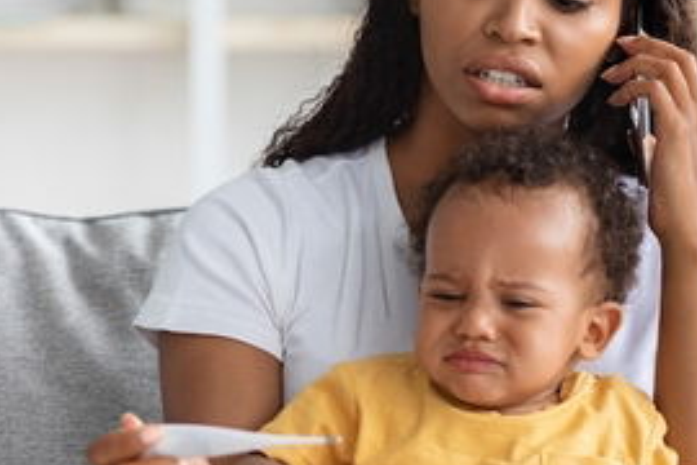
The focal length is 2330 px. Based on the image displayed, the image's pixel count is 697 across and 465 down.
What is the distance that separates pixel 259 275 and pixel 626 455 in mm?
314

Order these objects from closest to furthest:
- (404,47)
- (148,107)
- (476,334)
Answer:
(476,334) → (404,47) → (148,107)

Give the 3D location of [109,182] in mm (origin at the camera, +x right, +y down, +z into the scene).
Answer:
(-490, -103, 4854)

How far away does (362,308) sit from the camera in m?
1.75

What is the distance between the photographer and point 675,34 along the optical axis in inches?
72.1

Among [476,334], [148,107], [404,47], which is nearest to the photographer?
[476,334]

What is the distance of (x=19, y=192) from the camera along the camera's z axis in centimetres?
487

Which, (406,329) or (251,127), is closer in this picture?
(406,329)

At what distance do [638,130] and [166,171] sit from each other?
3.06 meters

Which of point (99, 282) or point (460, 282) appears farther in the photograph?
point (99, 282)

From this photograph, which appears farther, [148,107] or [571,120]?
[148,107]

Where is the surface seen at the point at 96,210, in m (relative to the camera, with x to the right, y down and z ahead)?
(-0.51, -0.04, 4.83)

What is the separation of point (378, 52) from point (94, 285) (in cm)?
30

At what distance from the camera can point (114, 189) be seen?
4857 millimetres

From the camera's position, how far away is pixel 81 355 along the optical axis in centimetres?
186

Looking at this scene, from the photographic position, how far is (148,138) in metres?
4.85

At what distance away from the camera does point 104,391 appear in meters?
1.85

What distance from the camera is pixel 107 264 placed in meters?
1.93

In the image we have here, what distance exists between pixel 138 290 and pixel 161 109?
9.71 feet

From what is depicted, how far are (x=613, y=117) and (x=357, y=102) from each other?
0.21m

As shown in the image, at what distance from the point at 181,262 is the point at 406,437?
0.25 meters

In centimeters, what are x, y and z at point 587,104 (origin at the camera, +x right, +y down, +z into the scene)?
(19, -10, 185)

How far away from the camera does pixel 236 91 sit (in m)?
4.84
